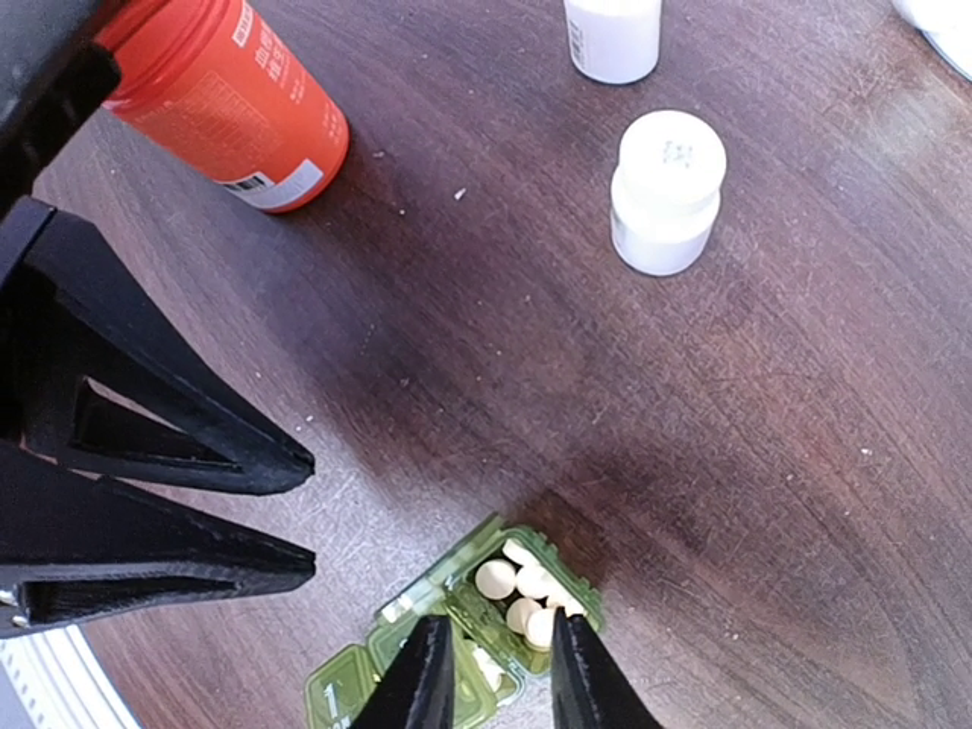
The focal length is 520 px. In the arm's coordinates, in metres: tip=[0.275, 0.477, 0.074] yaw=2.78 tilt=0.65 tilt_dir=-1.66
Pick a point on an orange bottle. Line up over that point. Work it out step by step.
Orange bottle: pixel (214, 87)
Where the gripper would land: (533, 587)
Gap right in the picture ≈ -0.076 m
Gap up in the picture ≈ 0.135 m
Picture right, in the arm's axes = (cos(yaw), sin(yaw)) = (cos(2.78), sin(2.78)) = (-0.935, 0.354)
Picture up, in the arm's axes = (-sin(yaw), cos(yaw)) = (-0.354, -0.935)
Move = gap right × picture right + gap up × picture up = -0.076 × (-0.935, 0.354) + 0.135 × (-0.354, -0.935) = (0.023, -0.153) m
New position = tip + move = (0.275, 0.477) + (0.023, -0.153) = (0.298, 0.324) m
Length of the move = √(0.023² + (-0.153)²) = 0.155 m
Lined up before the move (within 0.02 m)? 0.155 ≥ 0.02, so no
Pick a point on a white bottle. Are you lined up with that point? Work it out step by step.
White bottle: pixel (612, 34)
Where the gripper would land: (533, 587)
Gap right in the picture ≈ 0.035 m
Gap up in the picture ≈ 0.166 m
Picture right, in the arm's axes = (cos(yaw), sin(yaw)) = (cos(2.78), sin(2.78)) = (-0.935, 0.354)
Picture up, in the arm's axes = (-sin(yaw), cos(yaw)) = (-0.354, -0.935)
Move = gap right × picture right + gap up × picture up = 0.035 × (-0.935, 0.354) + 0.166 × (-0.354, -0.935) = (-0.091, -0.143) m
New position = tip + move = (0.275, 0.477) + (-0.091, -0.143) = (0.184, 0.334) m
Length of the move = √((-0.091)² + (-0.143)²) = 0.169 m
Lined up (within 0.02 m)? 0.169 ≥ 0.02, so no
